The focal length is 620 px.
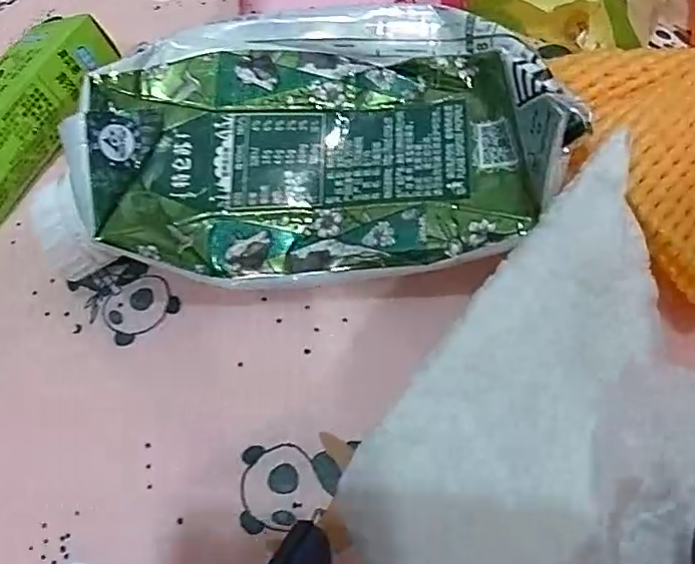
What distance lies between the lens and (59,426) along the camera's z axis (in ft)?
0.473

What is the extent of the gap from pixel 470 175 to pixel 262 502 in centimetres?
9.0

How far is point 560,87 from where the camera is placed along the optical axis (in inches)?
5.25

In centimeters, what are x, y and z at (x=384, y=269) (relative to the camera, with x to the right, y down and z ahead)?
(0.9, -0.3, 14.7)

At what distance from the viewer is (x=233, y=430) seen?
141 mm

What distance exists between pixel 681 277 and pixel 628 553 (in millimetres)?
76

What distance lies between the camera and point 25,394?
149mm

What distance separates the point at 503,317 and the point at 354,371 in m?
0.048

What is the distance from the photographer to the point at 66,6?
0.826 feet

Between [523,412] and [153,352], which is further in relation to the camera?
[153,352]

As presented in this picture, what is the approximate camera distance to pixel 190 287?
16.3cm

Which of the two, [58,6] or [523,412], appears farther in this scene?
[58,6]

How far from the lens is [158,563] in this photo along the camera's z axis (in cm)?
12.6

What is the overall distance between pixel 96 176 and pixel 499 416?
10.6 cm

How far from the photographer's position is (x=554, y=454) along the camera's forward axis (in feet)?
0.341

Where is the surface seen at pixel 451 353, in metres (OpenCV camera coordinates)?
(0.019, 0.013, 0.109)

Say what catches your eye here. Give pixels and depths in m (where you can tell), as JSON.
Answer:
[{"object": "white tissue", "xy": [558, 511], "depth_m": 0.099}, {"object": "crushed green carton", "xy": [305, 160], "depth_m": 0.153}, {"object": "orange foam net", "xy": [688, 160]}]

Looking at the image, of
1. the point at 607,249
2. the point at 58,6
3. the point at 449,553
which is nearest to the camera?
the point at 449,553
